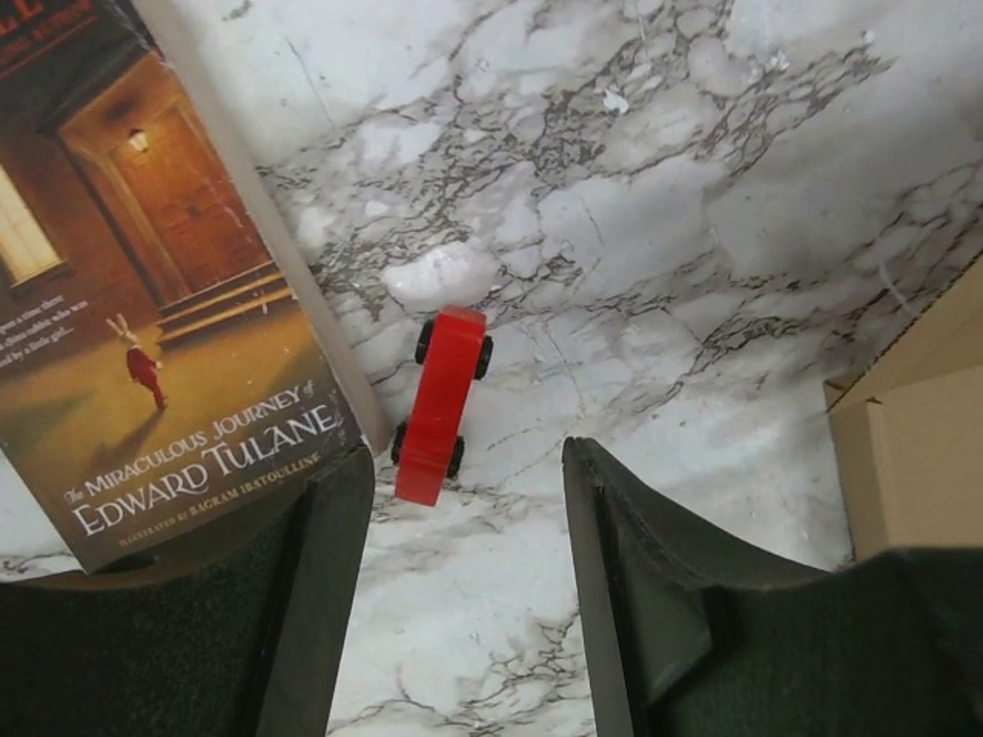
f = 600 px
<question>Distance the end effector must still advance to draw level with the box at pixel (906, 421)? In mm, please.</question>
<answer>46 mm</answer>
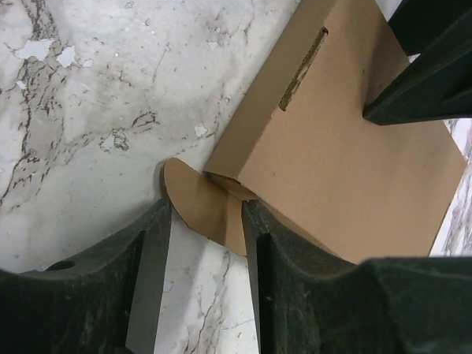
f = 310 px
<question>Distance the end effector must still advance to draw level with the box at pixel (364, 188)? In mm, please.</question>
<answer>26 mm</answer>
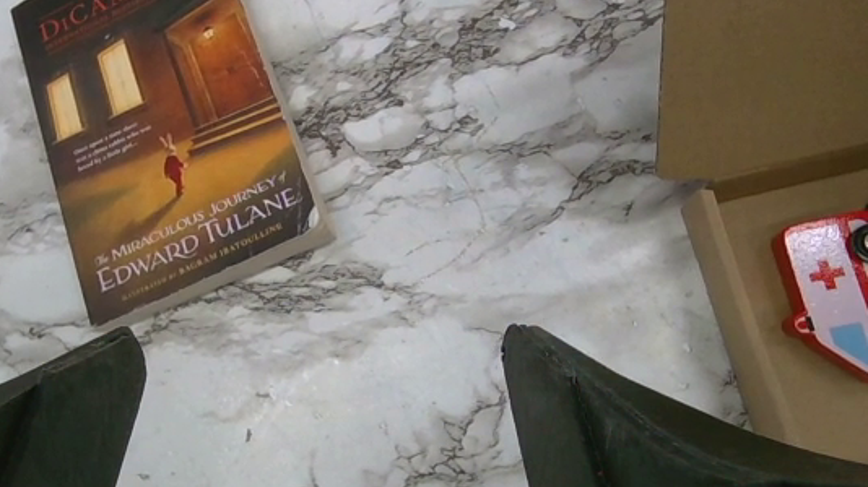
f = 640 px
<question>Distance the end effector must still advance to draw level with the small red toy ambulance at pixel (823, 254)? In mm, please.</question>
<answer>85 mm</answer>
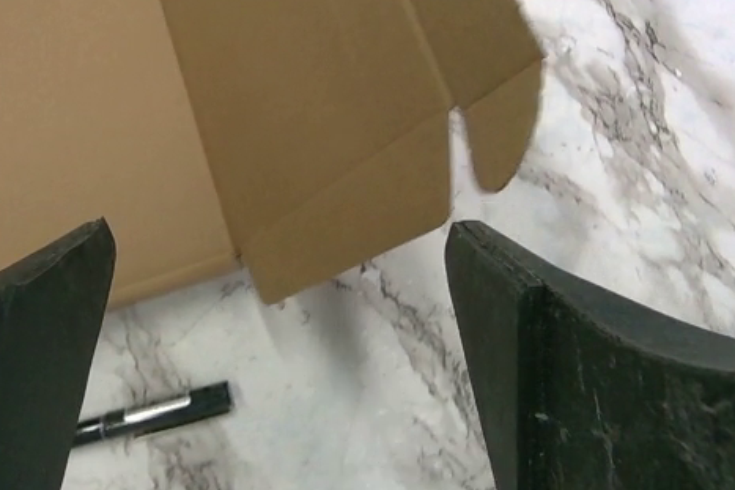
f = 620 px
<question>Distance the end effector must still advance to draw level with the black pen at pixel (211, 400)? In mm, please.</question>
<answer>7 mm</answer>
